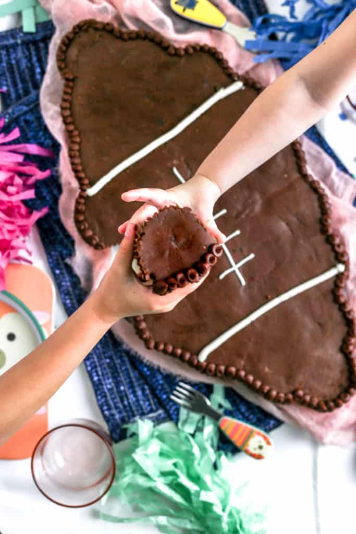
### The small chocolate cupcake: how wide? Reply in plain English.
About 0.071 m.

### How wide does the clear drinking glass measure? Reply in plain English.
Somewhere near 0.093 m.

### Find the distance between the orange handled fork and the camera. Reply in plain English.
Maybe 0.935 m.

